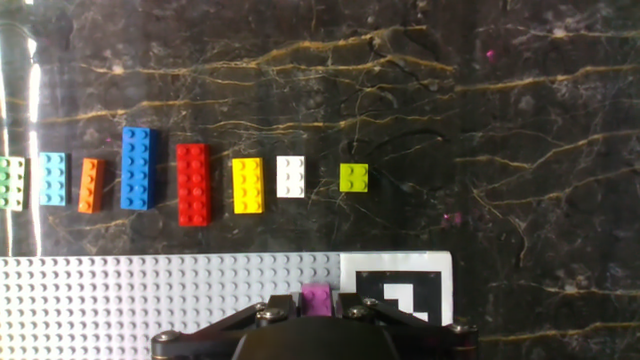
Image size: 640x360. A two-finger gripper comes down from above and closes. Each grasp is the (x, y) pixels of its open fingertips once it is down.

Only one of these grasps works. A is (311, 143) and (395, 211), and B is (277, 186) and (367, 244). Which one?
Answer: A

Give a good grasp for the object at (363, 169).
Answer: [[321, 177], [385, 177]]

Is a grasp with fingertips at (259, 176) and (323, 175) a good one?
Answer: No

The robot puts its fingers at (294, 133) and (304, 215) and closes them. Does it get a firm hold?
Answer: Yes

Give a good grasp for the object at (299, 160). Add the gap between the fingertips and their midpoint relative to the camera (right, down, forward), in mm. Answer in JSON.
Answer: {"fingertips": [[287, 139], [298, 211]], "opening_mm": 43, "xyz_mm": [-18, 0, 266]}

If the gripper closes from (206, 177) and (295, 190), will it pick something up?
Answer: No

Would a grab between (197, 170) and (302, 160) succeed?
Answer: No

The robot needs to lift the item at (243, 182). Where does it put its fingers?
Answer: [[225, 137], [275, 232]]

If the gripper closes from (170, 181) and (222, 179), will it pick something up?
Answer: Yes

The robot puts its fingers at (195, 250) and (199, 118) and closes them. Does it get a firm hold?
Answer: Yes

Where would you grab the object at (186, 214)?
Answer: [[194, 253], [195, 114]]

